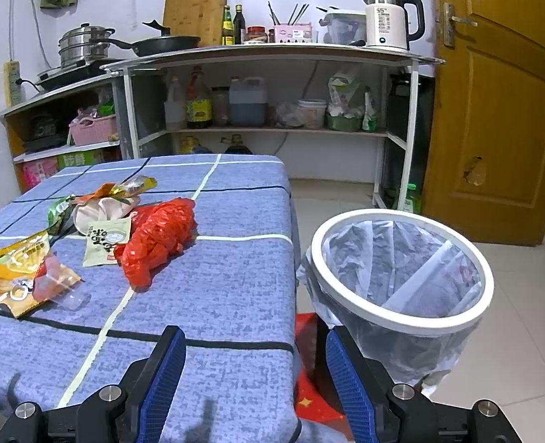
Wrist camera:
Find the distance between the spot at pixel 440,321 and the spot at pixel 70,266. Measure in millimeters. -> roughly 395mm
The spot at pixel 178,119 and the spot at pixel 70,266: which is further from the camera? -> the spot at pixel 178,119
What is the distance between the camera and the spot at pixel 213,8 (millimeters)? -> roughly 1123mm
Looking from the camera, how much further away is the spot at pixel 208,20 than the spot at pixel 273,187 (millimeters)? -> roughly 658mm
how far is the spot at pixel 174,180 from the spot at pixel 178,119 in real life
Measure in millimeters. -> roughly 868mm
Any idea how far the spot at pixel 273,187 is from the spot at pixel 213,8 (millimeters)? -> roughly 1147mm
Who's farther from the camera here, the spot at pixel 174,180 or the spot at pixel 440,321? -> the spot at pixel 174,180
